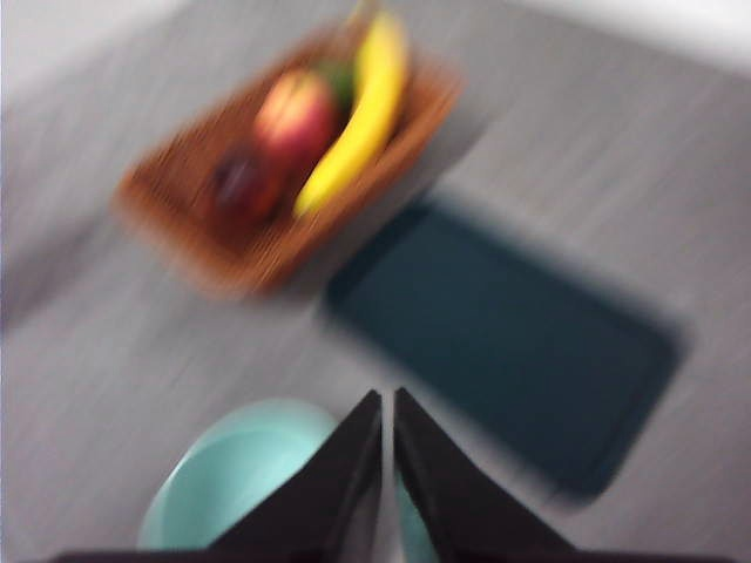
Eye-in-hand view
<question>The tray, length end to end, in mm?</question>
<answer>270</answer>
<question>How do the tray and the teal bowl compare, which is closer to the camera?</question>
<answer>teal bowl</answer>
<question>Quick one: depth of the plum, in mm?</question>
<answer>471</answer>
